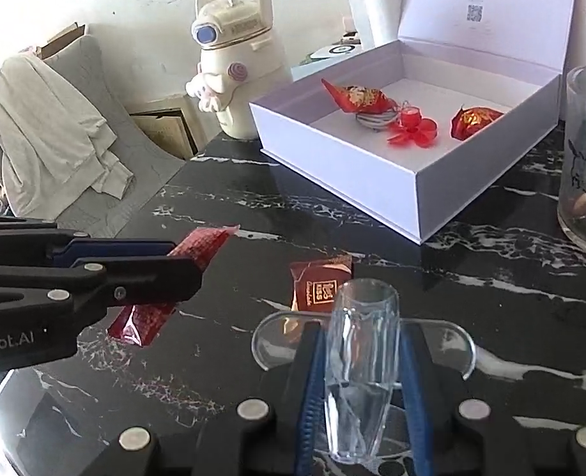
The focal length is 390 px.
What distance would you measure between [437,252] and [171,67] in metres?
0.92

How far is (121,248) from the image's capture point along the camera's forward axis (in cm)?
16.2

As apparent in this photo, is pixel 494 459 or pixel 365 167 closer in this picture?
pixel 494 459

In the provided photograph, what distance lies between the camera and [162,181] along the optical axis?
0.97 m

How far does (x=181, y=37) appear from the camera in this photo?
85.0 cm

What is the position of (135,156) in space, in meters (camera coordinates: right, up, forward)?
(-0.421, 0.208, 0.966)

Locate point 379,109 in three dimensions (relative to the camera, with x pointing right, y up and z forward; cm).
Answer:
(8.5, 13.0, 37.6)

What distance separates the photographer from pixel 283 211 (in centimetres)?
32.9

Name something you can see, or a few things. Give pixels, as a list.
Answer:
- clear plastic stand (362, 363)

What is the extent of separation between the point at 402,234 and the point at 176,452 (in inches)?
9.02

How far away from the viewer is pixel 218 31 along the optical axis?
13.58 inches

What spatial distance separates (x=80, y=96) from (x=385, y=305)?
102.0cm

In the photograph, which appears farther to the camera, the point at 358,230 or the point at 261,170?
the point at 261,170

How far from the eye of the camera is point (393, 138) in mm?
356

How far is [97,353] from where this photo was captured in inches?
10.58

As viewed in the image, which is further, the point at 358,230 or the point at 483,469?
the point at 358,230

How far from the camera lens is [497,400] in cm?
16.8

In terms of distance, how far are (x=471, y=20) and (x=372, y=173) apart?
247 mm
